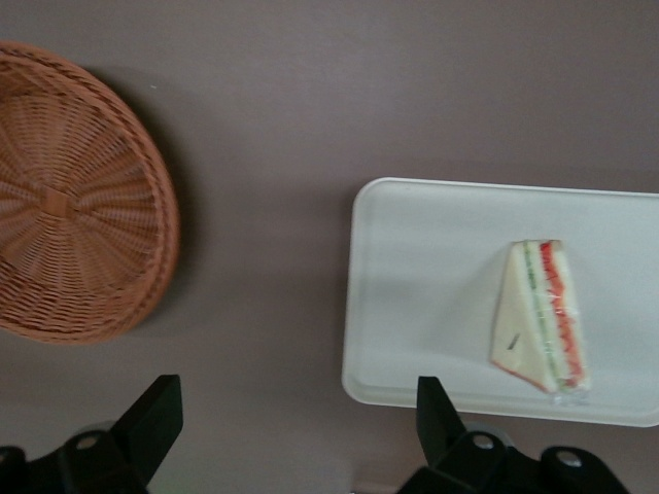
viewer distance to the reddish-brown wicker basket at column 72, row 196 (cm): 42
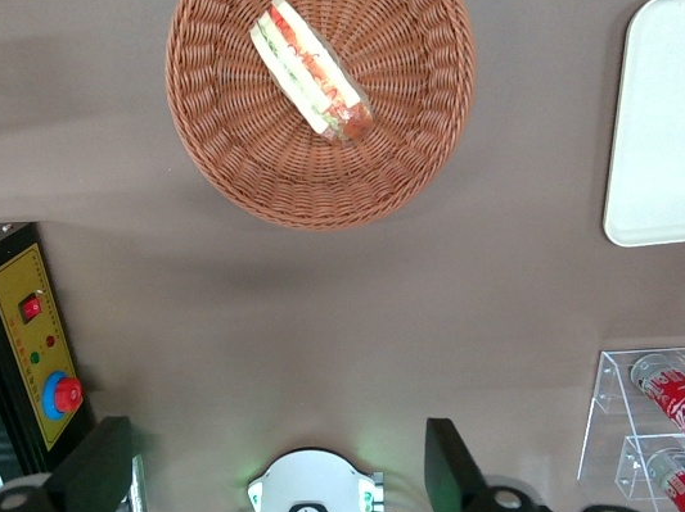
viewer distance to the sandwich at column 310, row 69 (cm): 43
